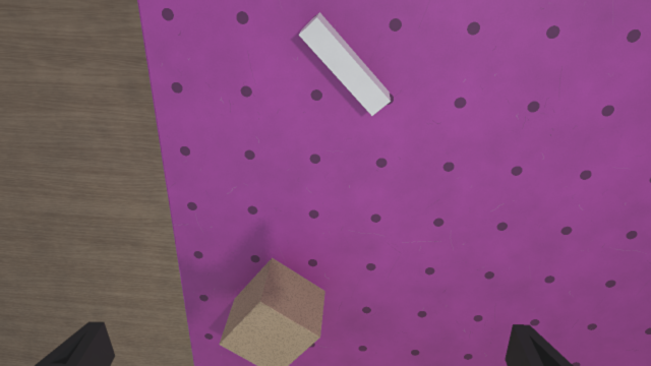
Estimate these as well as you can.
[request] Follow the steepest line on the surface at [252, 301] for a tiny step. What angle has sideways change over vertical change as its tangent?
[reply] 1 deg
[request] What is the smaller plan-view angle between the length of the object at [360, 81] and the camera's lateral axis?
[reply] 47 deg
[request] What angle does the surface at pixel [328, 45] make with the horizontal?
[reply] 0 deg
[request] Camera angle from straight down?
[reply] 30 deg
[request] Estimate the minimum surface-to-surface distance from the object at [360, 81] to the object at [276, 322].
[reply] 179 mm
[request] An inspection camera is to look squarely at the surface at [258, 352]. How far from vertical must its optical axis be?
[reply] 0 deg
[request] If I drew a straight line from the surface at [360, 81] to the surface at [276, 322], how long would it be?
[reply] 219 mm
